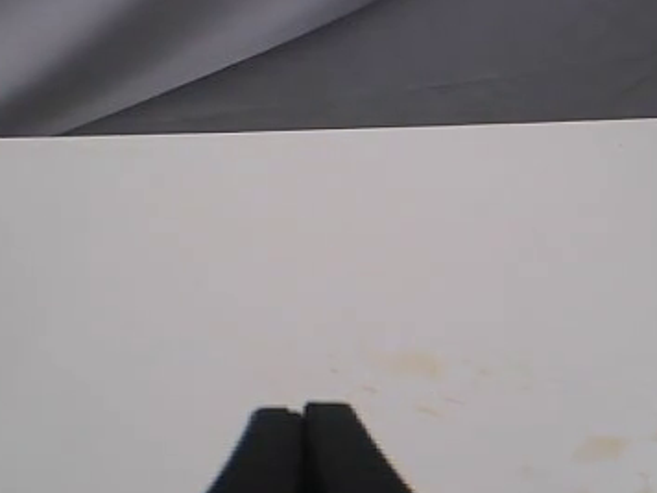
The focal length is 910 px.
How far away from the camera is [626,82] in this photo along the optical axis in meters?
1.328

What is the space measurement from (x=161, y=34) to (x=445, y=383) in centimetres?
91.0

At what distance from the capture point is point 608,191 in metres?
0.605

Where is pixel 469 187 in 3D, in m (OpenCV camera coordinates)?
(0.095, -0.040, 0.617)

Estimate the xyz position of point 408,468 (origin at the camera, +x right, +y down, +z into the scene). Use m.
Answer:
(0.034, 0.094, 0.384)

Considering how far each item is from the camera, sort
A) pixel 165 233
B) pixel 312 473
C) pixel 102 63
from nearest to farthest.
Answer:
1. pixel 312 473
2. pixel 165 233
3. pixel 102 63

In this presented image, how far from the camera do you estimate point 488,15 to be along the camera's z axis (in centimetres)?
126.2

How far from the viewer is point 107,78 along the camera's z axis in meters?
1.248

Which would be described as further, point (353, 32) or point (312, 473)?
point (353, 32)

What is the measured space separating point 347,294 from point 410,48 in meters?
0.835

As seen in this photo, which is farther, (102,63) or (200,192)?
(102,63)

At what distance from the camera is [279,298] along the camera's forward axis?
0.502 metres

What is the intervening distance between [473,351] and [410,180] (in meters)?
0.202

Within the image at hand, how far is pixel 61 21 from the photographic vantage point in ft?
3.914

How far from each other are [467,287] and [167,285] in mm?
170

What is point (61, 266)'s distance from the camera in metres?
0.539

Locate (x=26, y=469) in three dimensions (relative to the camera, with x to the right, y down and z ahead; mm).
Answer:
(-131, 97, 389)

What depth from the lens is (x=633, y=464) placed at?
382 mm

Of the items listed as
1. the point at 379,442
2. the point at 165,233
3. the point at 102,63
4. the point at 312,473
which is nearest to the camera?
the point at 312,473

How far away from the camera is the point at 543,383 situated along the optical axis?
431 mm

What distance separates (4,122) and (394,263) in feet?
2.948

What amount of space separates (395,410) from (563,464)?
0.250 ft

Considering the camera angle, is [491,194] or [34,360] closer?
[34,360]
